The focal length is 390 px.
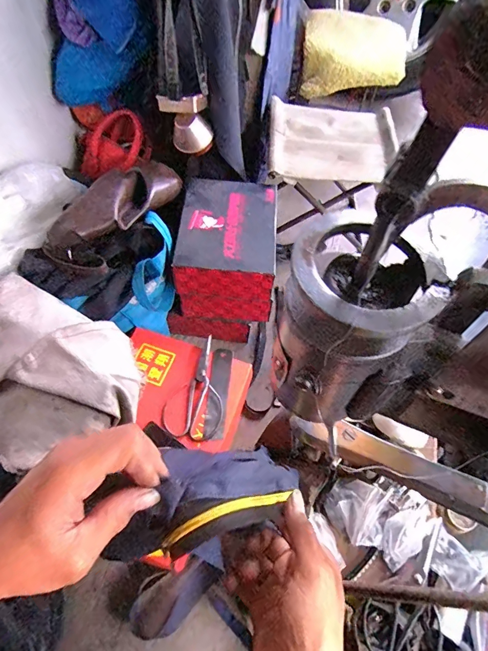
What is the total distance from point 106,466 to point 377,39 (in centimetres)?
92.3

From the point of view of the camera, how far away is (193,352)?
63.7 cm

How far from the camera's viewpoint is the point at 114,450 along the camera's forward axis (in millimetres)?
245

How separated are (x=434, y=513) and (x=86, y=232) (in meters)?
0.655

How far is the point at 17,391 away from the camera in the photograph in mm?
522

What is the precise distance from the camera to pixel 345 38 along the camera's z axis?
2.570 ft

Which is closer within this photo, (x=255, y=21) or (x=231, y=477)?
(x=231, y=477)

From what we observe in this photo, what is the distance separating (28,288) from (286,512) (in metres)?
0.455

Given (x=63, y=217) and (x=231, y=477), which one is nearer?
(x=231, y=477)

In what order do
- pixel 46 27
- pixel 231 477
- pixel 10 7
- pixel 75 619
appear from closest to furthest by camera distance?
pixel 231 477
pixel 75 619
pixel 10 7
pixel 46 27

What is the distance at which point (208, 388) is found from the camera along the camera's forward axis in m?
0.604

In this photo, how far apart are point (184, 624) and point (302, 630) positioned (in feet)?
1.300

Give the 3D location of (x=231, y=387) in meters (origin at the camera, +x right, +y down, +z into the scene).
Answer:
(-0.019, 0.098, 0.612)

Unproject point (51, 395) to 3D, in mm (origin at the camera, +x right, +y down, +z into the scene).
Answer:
(-253, 92, 513)

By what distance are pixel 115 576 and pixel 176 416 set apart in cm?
23.1

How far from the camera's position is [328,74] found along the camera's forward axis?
81.8cm

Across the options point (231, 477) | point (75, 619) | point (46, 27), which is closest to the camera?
point (231, 477)

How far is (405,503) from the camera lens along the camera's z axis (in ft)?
1.816

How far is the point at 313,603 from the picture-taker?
25.7 centimetres

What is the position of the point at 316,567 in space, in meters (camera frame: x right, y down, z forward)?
(0.050, 0.167, 0.268)

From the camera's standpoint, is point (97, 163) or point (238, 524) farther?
point (97, 163)

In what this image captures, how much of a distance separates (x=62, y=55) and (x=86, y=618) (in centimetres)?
85.5

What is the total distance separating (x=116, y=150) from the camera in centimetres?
76.2
